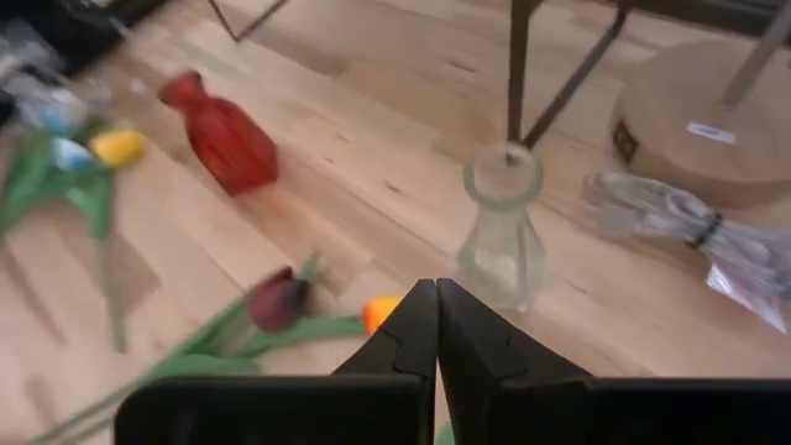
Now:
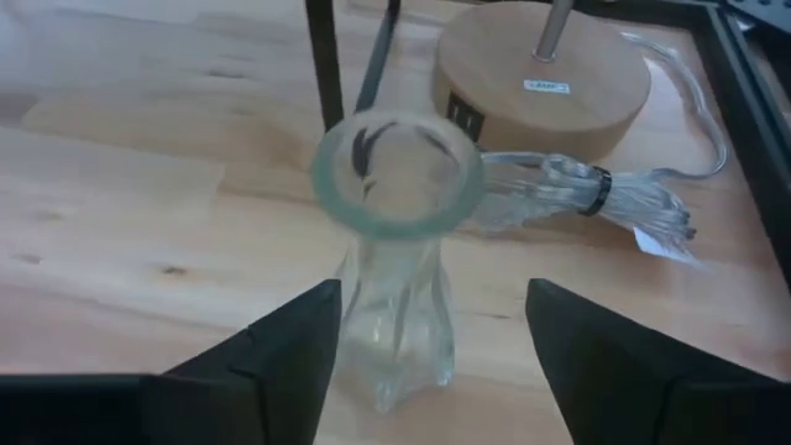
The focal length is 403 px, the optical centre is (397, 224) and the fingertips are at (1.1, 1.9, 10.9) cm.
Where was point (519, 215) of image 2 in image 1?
[630, 228]
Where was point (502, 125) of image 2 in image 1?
[652, 156]
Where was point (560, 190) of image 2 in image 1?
[670, 219]
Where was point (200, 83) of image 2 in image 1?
[443, 69]
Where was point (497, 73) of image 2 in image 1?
[669, 111]
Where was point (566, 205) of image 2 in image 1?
[673, 233]
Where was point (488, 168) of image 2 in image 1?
[615, 186]
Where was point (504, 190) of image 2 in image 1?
[626, 205]
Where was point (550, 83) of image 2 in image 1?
[716, 130]
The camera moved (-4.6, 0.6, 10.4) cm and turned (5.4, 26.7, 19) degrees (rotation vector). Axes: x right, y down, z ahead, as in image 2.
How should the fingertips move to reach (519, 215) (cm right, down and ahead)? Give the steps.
Match in image 1: (630, 228)
Lens distortion: small
Corrected for the turn = (630, 228) rotated by (-5.4, -26.7, -19) degrees = (419, 226)
Shift in x = 419 - 519 = -100 px
Pixels from centre = 419 - 397 = 22 px
Depth = (focal length · move right - pixels from centre · move ahead) / shift = (403 · (-4.6) - 22 · 10.4) / (-100) = (-1853.8 - 228.8) / (-100) = -2082.6 / (-100) = 20.8 cm
Right of the camera = (x - centre x) · depth / focal length = (519 - 397) · 20.8 / 403 = 6.3 cm
Down from the camera = (y - centre y) · depth / focal length = (215 - 224) · 20.8 / 403 = -0.5 cm
Offset = (right, down, depth) - fingertips = (6.3, -0.5, 20.8) - (1.1, 1.9, 10.9) = (5.2, -2.4, 9.9) cm
Is that point where the fingertips would close? no
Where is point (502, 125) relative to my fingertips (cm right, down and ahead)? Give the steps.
Match in image 1: (652, 156)
Lens distortion: small
Corrected for the turn = (652, 156) rotated by (-5.4, -26.7, -19) degrees = (414, 163)
Shift in x = 414 - 502 = -88 px
Pixels from centre = 414 - 397 = 17 px
Depth = (focal length · move right - pixels from centre · move ahead) / shift = (403 · (-4.6) - 17 · 10.4) / (-88) = (-1853.8 - 176.8) / (-88) = -2030.6 / (-88) = 23.1 cm
Right of the camera = (x - centre x) · depth / focal length = (502 - 397) · 23.1 / 403 = 6.0 cm
Down from the camera = (y - centre y) · depth / focal length = (125 - 224) · 23.1 / 403 = -5.7 cm
Offset = (right, down, depth) - fingertips = (6.0, -5.7, 23.1) - (1.1, 1.9, 10.9) = (4.9, -7.6, 12.2) cm
Is that point where the fingertips would close? no
